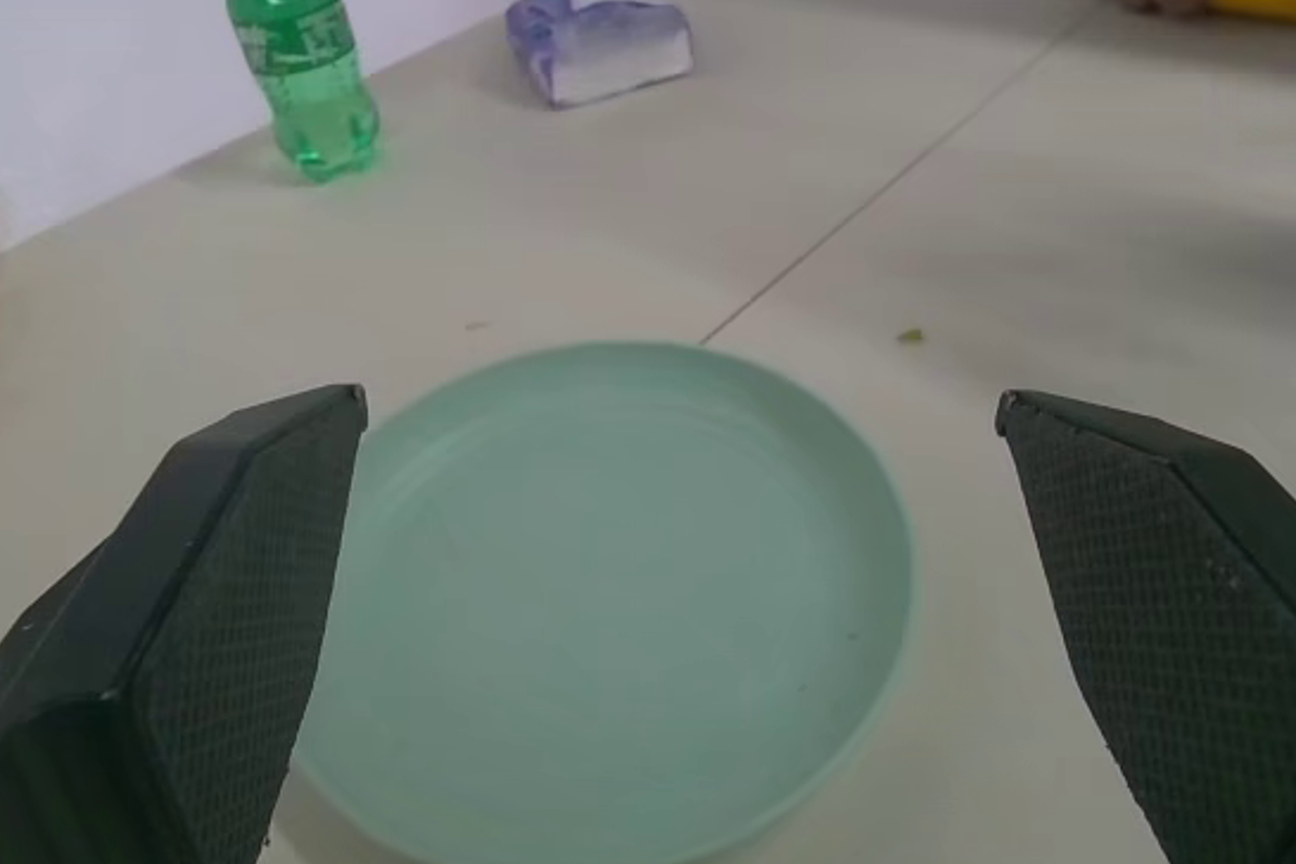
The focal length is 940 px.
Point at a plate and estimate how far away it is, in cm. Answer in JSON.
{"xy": [627, 577], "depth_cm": 29.5}
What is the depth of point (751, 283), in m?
0.42
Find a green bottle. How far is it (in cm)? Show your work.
Location: (290, 17)
Edge pixels: (242, 45), (346, 11)
Size in the image = √((346 - 242)² + (45 - 11)²) = 109 px
Physical size ≈ 6.0 cm
Depth = focal length · physical size / size in the image = 940 · 6.0 / 109 = 51.7 cm
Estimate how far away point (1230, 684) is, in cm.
6.7
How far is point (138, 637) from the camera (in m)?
0.06
